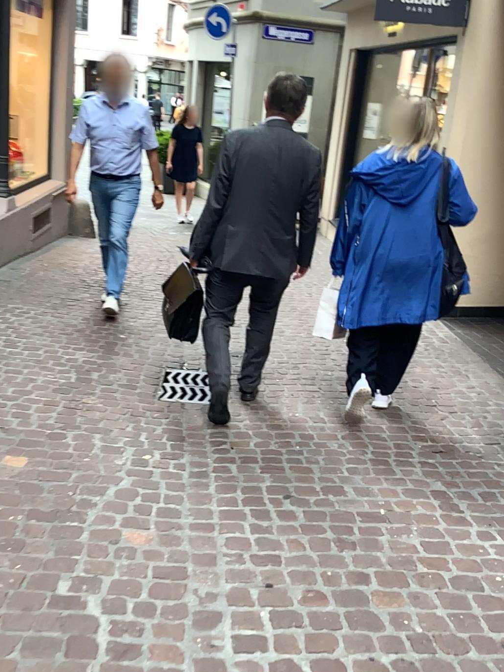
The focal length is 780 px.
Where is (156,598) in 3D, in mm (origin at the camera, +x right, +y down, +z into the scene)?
(-287, 785, 2298)

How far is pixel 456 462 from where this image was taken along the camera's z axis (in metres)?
3.51

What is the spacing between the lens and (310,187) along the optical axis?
12.3 feet

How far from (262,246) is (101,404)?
1.11m

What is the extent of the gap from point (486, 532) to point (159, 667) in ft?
4.68

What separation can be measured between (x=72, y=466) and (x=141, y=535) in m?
0.60

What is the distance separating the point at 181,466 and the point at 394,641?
1336 millimetres

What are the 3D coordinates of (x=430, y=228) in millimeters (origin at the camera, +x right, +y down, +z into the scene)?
(850, -511, 3707)

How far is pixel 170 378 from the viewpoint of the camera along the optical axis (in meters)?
4.18

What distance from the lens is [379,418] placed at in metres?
4.00

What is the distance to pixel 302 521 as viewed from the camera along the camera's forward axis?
2.87 metres

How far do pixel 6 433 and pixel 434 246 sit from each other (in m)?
2.14

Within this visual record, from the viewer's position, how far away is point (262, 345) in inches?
157

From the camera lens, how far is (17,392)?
12.6 ft

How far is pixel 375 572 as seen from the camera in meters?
2.54

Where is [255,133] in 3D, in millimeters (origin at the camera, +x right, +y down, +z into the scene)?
(15, -928, 3602)

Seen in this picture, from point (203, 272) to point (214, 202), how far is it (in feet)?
1.10

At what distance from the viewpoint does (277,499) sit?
3.04 m
